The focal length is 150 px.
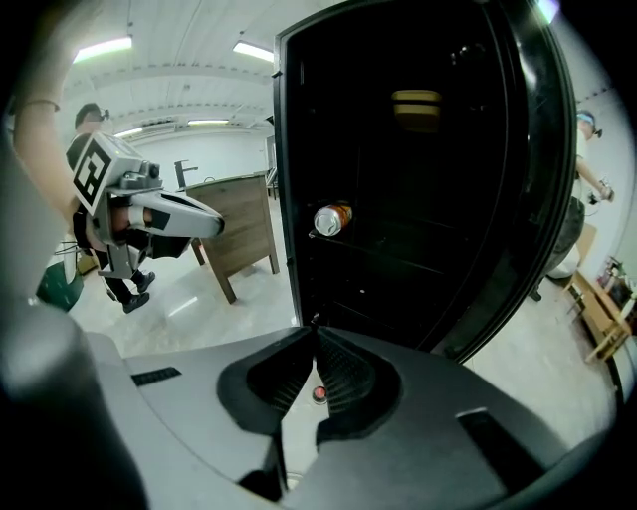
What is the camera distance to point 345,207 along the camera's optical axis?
33.7 cm

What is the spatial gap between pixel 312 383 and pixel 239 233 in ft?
2.864

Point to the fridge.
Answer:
(417, 199)

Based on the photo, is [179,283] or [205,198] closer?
[205,198]

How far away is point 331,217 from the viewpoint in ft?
0.963

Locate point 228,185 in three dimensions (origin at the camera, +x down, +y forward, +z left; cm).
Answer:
(-35.4, 70.9, 46.8)

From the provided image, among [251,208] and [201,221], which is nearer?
[201,221]

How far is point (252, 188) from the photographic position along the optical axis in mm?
829

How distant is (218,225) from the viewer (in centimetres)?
13.1

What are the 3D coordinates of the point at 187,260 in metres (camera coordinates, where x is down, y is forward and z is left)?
(0.101, 1.447, 1.484)

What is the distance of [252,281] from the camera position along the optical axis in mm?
1141

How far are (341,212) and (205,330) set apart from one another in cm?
100.4

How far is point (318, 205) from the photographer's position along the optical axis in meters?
0.359

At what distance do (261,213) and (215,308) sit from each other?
715 mm

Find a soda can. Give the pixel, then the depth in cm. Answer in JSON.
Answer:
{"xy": [330, 219], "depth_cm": 29.6}

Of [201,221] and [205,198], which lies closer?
[201,221]

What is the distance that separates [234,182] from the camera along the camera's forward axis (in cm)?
72.9

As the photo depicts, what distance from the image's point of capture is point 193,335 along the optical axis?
2.274 feet

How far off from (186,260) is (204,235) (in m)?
1.926
